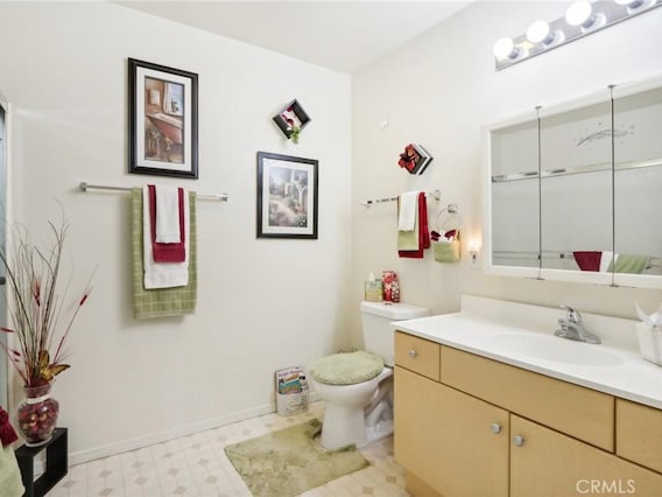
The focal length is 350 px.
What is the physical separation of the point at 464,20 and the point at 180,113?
170 cm

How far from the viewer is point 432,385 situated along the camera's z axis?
57.4 inches

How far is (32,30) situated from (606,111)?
2.62 metres

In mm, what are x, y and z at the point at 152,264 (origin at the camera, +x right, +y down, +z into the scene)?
(-994, 87, 1884)

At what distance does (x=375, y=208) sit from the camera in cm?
254

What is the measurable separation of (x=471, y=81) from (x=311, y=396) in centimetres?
226

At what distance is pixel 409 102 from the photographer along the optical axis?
2271 mm

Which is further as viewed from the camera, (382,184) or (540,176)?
(382,184)

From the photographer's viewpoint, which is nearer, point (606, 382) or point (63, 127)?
point (606, 382)

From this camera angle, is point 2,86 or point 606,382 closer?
point 606,382

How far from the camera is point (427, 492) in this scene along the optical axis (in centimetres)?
151

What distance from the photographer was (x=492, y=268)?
1.72 m

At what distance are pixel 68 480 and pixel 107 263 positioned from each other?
1077 millimetres

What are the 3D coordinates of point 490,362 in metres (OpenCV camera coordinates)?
(0.56, 0.40, 1.25)

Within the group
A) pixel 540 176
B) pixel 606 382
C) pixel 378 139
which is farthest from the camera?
pixel 378 139

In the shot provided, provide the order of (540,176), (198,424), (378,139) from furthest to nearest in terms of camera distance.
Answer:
(378,139) → (198,424) → (540,176)

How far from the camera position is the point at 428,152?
214cm

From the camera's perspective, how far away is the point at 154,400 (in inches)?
78.1

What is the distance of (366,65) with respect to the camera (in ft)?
8.50

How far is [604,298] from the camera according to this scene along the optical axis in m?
1.45

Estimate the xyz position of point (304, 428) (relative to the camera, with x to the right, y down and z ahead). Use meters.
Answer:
(-0.17, 1.12, 2.16)

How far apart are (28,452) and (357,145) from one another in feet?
8.47

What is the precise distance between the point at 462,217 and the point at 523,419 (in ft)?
3.55
